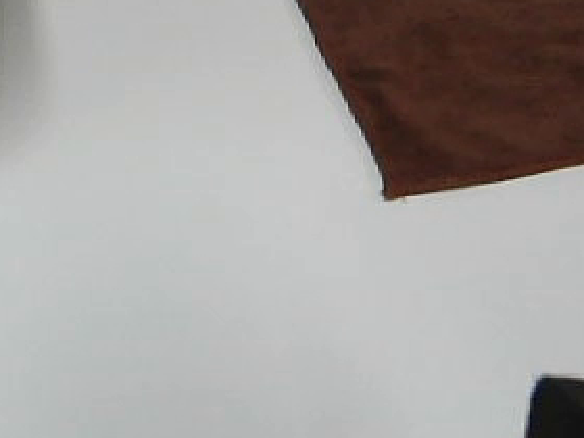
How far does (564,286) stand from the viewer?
0.44 metres

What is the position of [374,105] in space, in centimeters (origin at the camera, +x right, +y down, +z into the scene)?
(4.0, -5.5, 50.3)

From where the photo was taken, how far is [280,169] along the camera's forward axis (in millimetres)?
475

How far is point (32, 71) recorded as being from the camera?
50.7 cm

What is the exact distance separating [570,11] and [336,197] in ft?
0.60

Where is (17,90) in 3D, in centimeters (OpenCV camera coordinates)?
(-13.5, -6.3, 49.8)

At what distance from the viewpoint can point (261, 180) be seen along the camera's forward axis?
0.47 meters

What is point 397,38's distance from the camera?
533 mm

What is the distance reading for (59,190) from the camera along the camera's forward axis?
1.511 ft

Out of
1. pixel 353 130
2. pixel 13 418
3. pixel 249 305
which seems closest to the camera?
pixel 13 418

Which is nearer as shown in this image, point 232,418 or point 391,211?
point 232,418

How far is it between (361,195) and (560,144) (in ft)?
0.33

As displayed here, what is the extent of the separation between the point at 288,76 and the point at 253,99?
24 millimetres

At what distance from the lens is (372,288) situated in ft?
1.43

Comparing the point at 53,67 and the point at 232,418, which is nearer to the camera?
the point at 232,418

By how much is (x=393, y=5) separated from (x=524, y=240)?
0.530ft

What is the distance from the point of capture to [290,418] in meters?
0.40

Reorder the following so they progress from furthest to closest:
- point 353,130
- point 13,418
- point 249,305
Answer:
point 353,130, point 249,305, point 13,418

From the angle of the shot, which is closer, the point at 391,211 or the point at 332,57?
the point at 391,211

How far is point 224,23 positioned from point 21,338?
209mm

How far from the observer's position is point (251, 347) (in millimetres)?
415

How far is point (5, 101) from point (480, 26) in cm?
24.7

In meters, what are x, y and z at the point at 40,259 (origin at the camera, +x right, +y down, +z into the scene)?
(-0.108, 0.018, 0.436)
